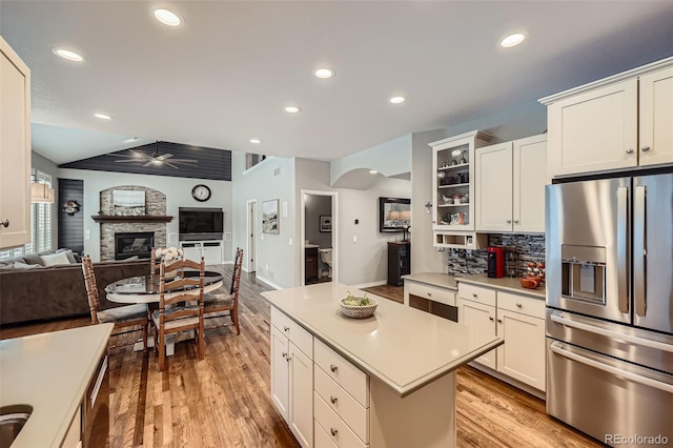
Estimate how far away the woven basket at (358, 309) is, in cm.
172.3
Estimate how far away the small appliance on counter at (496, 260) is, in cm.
292.8
